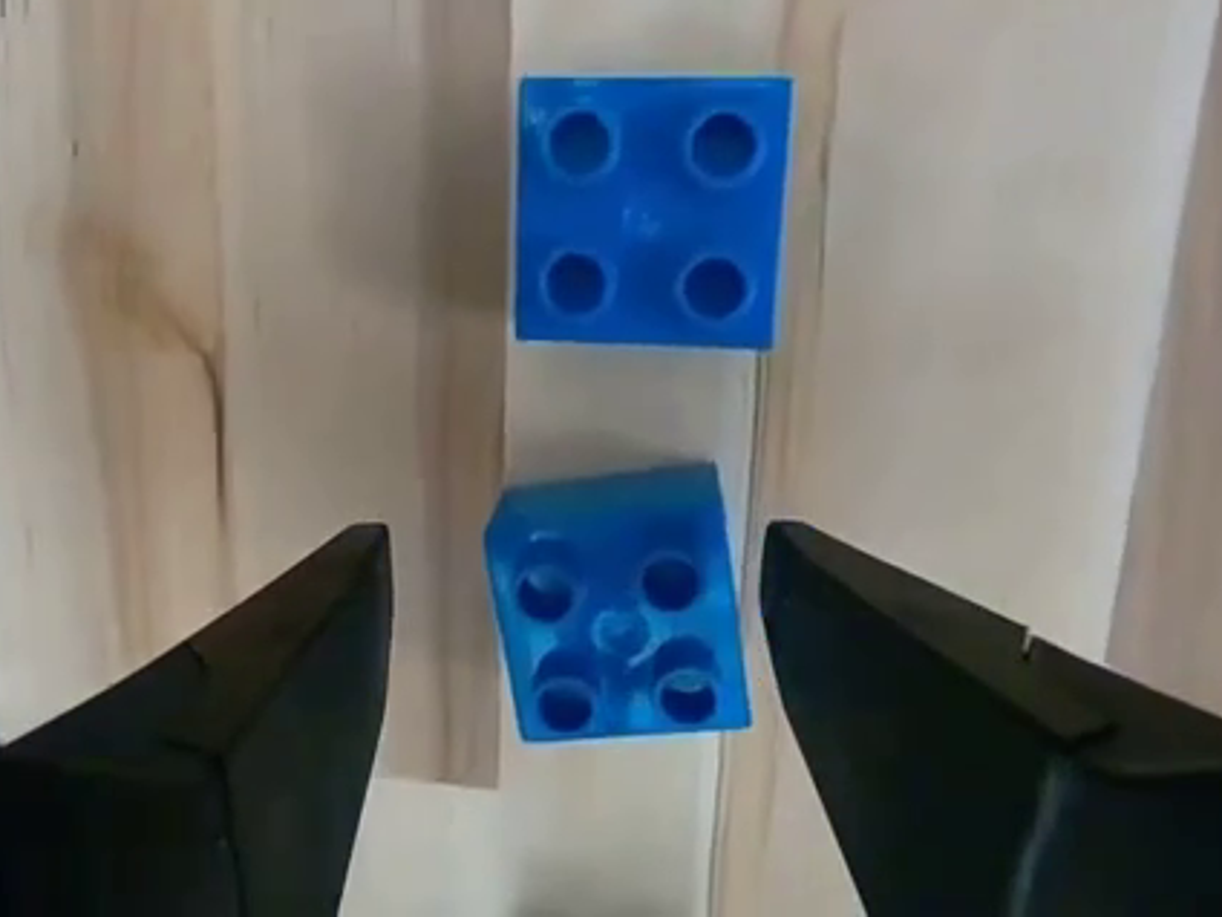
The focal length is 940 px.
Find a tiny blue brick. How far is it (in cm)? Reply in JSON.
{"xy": [606, 543], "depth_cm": 11.9}
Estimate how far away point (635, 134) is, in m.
0.107
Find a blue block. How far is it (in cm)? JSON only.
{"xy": [649, 185], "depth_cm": 10.8}
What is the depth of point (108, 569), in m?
0.155
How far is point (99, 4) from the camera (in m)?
0.134
